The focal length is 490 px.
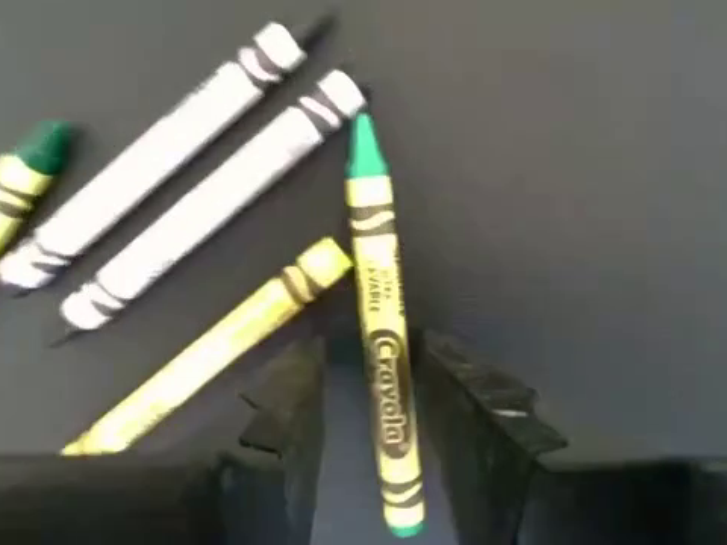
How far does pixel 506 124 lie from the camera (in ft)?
0.347

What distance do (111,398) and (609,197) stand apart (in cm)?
12.2

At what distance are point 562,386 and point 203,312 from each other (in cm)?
8.3

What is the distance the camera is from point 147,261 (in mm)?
101

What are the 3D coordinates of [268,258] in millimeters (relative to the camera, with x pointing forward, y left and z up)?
(109, 21, 3)

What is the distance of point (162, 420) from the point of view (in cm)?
11.2

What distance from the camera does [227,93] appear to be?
0.317 ft

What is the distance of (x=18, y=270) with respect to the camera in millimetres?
102

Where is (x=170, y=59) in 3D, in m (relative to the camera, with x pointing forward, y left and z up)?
(0.103, 0.042, 0.046)

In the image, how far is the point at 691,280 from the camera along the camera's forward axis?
0.111m

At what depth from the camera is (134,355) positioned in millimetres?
113

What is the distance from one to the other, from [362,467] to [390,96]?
84 mm

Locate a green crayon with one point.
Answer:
[377,324]

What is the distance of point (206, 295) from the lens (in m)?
0.111
